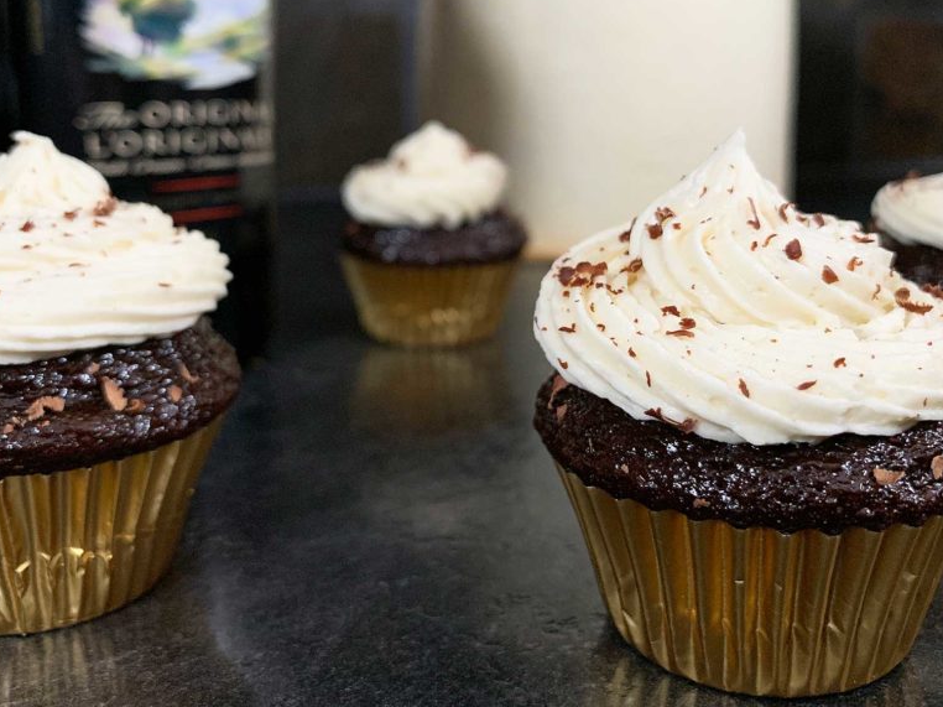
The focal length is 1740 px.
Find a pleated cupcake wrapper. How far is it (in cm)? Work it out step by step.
Location: (762, 596)
Edges: (599, 577), (926, 611)
Size in pixels = √((926 − 599)² + (611 − 577)²) = 329 px
Real size ≈ 5.5 cm
Depth = focal length × real size / size in pixels = 1740 × 5.5 / 329 = 29.1 cm
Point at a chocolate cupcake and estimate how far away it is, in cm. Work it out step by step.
Location: (759, 436)
Edges: (678, 185), (847, 687)
Size in pixels = √((847 − 678)² + (687 − 185)²) = 530 px
Real size ≈ 8.8 cm
Depth = focal length × real size / size in pixels = 1740 × 8.8 / 530 = 28.9 cm
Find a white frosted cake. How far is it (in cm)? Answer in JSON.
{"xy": [609, 0], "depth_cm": 56.8}
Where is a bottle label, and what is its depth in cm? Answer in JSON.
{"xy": [171, 34], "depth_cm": 42.4}
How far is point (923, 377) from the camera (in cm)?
28.4
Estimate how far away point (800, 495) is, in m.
0.278
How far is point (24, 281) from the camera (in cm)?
31.5
